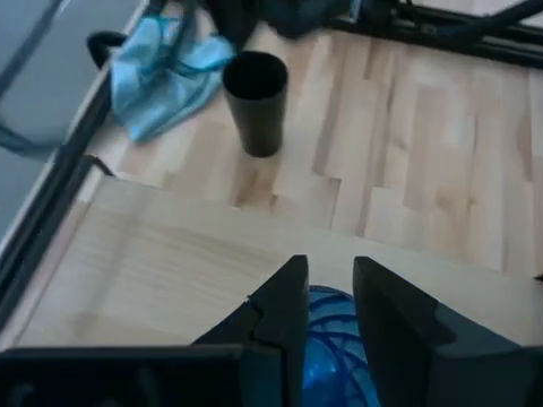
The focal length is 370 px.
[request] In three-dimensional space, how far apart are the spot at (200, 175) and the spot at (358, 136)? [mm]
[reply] 231 mm or so.
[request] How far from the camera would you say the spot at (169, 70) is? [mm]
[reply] Close to 542 mm.
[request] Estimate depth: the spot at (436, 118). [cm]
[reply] Around 53.5 cm.
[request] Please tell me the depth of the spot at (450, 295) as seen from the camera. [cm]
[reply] 29.1 cm or so.
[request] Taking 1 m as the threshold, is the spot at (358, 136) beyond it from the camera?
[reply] No.
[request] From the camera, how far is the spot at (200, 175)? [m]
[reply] Close to 0.512 m.
